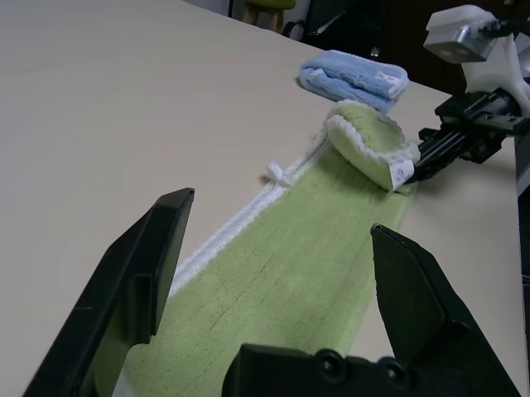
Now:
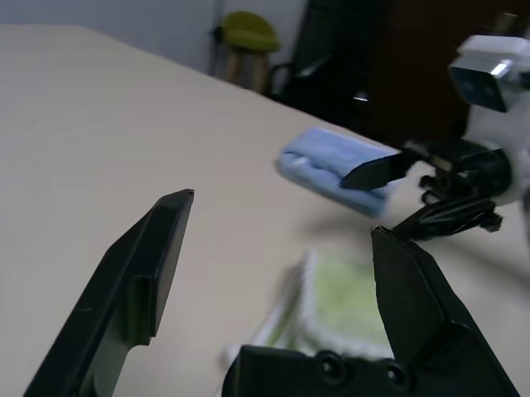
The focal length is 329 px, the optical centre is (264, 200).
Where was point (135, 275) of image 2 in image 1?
on the gripper
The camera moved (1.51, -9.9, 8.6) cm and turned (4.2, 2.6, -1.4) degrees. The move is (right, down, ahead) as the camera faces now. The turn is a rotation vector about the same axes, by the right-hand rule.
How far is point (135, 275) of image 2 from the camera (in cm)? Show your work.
Match in image 1: it moves with the camera, so can't triangulate
Estimated depth ≈ 7.4 cm
